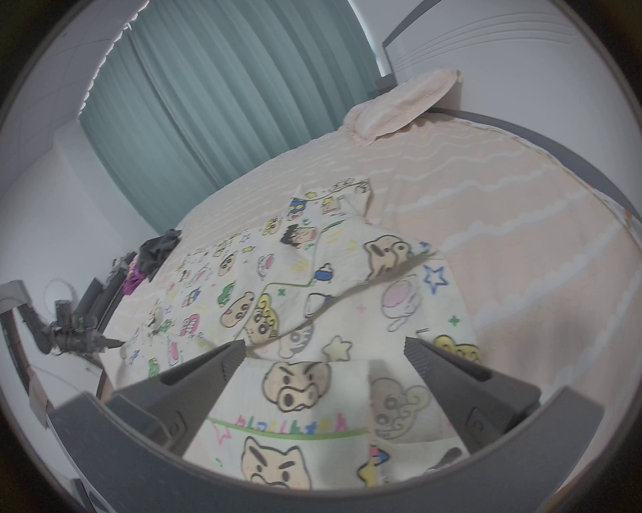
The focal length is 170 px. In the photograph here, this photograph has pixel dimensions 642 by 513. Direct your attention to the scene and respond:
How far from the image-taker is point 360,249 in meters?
0.146

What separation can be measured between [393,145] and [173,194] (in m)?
2.273

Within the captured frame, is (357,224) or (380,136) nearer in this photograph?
(357,224)

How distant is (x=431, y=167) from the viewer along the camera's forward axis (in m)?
0.238

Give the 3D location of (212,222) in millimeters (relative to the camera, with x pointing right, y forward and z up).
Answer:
(-421, 599, 135)

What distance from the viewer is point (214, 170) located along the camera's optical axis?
1426mm

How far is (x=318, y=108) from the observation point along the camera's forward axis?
1101 millimetres

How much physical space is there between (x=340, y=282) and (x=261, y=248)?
180 mm

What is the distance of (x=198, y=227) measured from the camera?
0.671 m

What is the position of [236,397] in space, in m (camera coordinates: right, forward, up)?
(-0.060, 0.095, -0.101)

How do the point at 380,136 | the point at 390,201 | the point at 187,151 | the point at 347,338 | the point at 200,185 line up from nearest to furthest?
the point at 347,338 < the point at 390,201 < the point at 380,136 < the point at 187,151 < the point at 200,185

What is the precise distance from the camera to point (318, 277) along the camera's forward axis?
0.157 metres

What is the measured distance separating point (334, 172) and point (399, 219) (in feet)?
0.834

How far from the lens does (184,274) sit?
376mm

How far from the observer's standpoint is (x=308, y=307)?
14.8 centimetres

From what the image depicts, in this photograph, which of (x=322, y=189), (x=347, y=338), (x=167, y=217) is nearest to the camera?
(x=347, y=338)

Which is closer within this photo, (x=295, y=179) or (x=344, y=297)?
(x=344, y=297)

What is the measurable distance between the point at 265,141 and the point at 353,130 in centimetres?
99.8

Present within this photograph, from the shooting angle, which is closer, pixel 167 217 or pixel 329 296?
pixel 329 296

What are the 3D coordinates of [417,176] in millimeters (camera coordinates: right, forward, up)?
(154, 238, 128)

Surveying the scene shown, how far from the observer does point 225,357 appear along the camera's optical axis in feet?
0.220

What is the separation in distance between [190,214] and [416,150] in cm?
157.2

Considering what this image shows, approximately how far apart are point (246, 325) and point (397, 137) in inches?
22.87
